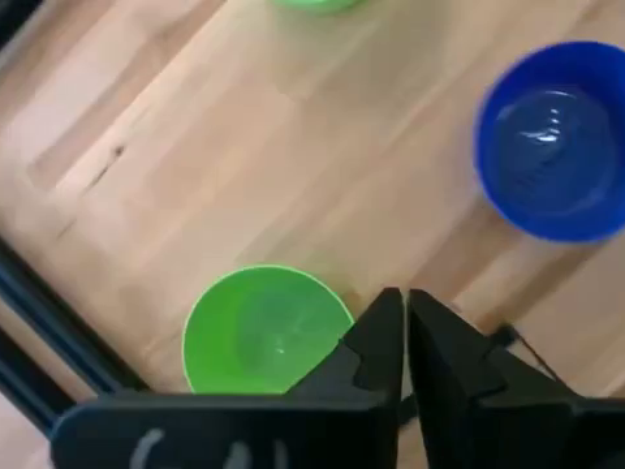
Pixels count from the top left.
Is the green bowl @ (264, 331) leftwards compared to the claw?
yes
How far would the fingers have to move in a straight line to touch the blue bowl @ (574, 141)? (Unit: centimeters) Answer in a sentence.
Measured at the fingertips, my distance to the blue bowl @ (574, 141) is 24.4 cm.
How far away does the green bowl @ (264, 331) sit from the point where this was shot? (Unit: centimeters) Answer in a sentence.
From the viewpoint of this photo, the green bowl @ (264, 331) is 31.5 cm away.
